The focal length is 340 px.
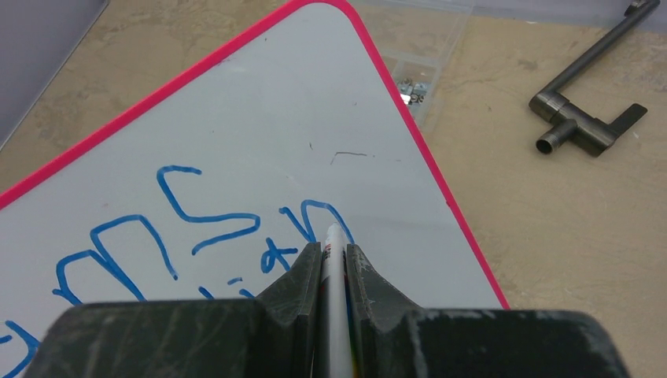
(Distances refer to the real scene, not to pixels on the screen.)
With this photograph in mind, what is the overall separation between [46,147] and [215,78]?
49.8 cm

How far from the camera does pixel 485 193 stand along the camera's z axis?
0.355 metres

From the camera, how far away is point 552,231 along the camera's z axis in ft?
1.080

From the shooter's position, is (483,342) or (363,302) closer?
(483,342)

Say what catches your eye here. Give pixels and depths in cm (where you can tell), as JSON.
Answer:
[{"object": "clear parts box", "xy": [421, 71]}, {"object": "white marker", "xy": [333, 268], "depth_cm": 11.8}]

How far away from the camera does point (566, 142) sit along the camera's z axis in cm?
35.9

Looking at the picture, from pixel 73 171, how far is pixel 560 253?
37.9cm

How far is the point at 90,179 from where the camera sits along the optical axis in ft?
0.557

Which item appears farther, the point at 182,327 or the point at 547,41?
the point at 547,41

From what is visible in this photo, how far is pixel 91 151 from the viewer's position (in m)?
0.167

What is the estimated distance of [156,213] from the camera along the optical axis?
0.599 ft

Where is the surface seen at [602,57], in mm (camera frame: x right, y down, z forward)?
(300, -155, 387)

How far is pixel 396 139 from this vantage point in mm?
208

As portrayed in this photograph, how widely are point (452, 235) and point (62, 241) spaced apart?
0.757 feet

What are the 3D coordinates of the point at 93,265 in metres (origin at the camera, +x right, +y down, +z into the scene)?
(-0.132, 0.039, 0.181)

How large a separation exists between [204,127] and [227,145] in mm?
14

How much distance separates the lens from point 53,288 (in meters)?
0.178

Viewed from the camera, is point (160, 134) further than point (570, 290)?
No
